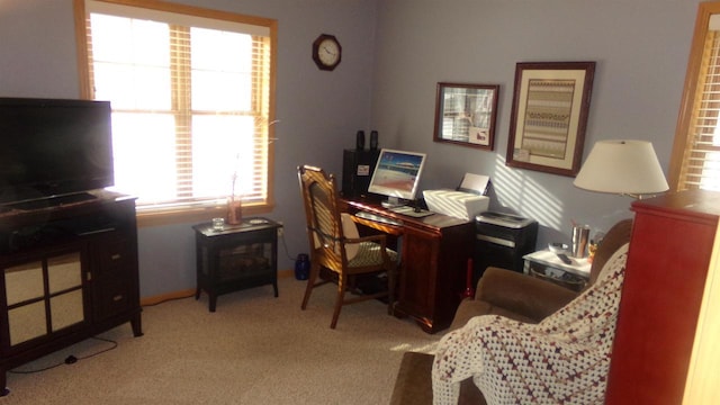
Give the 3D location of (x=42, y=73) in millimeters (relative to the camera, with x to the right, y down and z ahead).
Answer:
(-1806, -732, 2895)

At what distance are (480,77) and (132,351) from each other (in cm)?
283

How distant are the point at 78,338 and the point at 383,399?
166 centimetres

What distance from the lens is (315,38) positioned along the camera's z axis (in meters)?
3.99

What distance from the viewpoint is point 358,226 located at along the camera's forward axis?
4016mm

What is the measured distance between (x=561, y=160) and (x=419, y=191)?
1247 mm

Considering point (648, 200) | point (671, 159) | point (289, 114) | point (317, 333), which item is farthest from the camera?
point (289, 114)

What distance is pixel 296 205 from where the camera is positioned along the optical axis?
4.20 meters

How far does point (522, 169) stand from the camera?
11.0 ft

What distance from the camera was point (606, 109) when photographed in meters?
2.91

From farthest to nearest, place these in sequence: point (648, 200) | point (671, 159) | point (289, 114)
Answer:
point (289, 114)
point (671, 159)
point (648, 200)

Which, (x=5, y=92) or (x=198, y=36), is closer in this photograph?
(x=5, y=92)

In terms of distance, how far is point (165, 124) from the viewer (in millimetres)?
3447

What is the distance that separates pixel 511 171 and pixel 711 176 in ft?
3.76

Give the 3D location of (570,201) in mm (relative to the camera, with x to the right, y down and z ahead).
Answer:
(1293, -3, 3121)

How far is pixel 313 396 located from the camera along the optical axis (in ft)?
8.40

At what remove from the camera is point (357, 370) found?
9.23ft

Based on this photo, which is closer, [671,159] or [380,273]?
[671,159]

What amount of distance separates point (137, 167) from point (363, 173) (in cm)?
163

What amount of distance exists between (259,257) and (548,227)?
2.02 m

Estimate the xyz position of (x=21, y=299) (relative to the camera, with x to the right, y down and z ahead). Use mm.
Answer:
(-1645, 474, 2479)

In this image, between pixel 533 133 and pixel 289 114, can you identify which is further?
pixel 289 114

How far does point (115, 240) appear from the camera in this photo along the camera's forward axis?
2.85 meters
